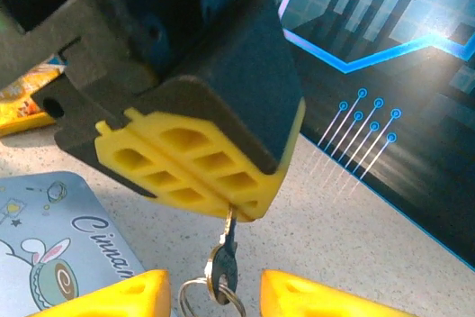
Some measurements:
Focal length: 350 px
Centering the tool tip on the key seen at <228, 253> calls for a sideways translation of 0.4 cm to the right.
Depth-wise, along the approach, the key seen at <228, 253> lies in front of the fingers by 1.4 cm.
